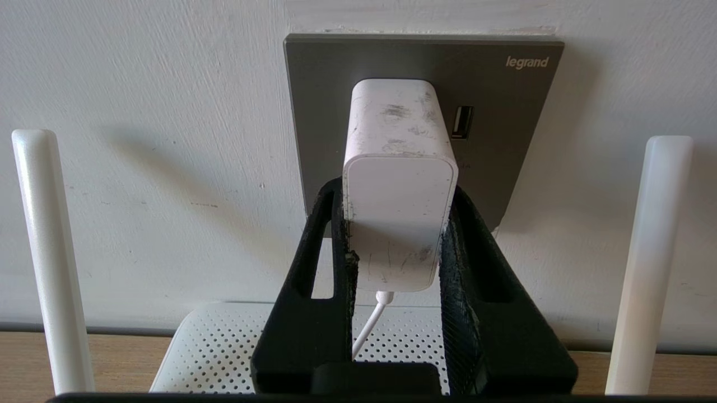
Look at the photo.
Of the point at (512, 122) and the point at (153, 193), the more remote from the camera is the point at (153, 193).
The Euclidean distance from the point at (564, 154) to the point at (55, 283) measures 205 mm.
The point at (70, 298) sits 148 mm from the camera.
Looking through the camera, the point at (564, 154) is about 139 mm away.
